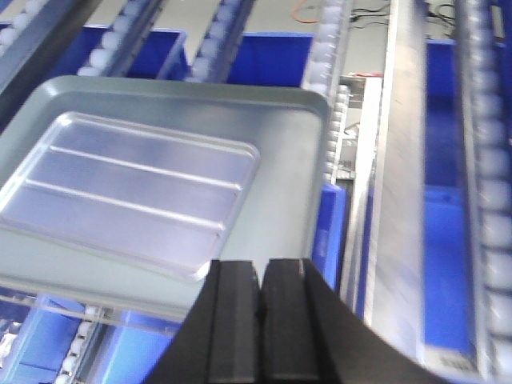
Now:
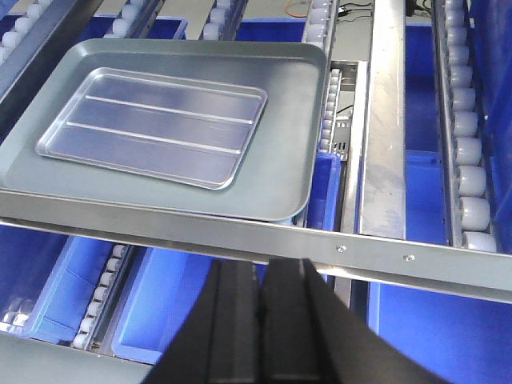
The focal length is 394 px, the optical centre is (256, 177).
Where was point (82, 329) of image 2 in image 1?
[64, 368]
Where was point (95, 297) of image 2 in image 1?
[79, 333]
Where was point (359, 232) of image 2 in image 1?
hidden
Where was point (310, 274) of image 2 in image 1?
on the gripper
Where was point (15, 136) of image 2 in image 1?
out of view
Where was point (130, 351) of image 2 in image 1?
out of view
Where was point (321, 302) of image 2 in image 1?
on the gripper
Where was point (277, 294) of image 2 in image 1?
on the gripper
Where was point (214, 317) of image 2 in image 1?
on the gripper
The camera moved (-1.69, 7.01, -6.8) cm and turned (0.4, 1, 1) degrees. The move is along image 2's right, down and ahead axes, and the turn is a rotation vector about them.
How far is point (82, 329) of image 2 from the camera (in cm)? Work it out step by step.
Same point in image 1: (64, 368)
Lens distortion: small
Corrected for the turn = (64, 368) rotated by (-0.4, -1, -1) degrees = (58, 377)
Disparity in y = 377 - 329 = 48 px
Pixels from centre = 377 - 177 = 200 px
Depth = (focal length × move down - pixels from centre × move ahead) / disparity = (394 × 7.01 - 200 × (-6.8)) / 48 = (2761.94 - (-1360)) / 48 = 4121.94 / 48 = 85.9 cm
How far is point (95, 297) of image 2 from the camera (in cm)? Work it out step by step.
Same point in image 1: (79, 333)
Lens distortion: small
Corrected for the turn = (79, 333) rotated by (-0.4, -1, -1) degrees = (73, 341)
Disparity in y = 341 - 297 = 44 px
Pixels from centre = 341 - 177 = 164 px
Depth = (focal length × move down - pixels from centre × move ahead) / disparity = (394 × 7.01 - 164 × (-6.8)) / 44 = (2761.94 - (-1115.2)) / 44 = 3877.14 / 44 = 88.1 cm
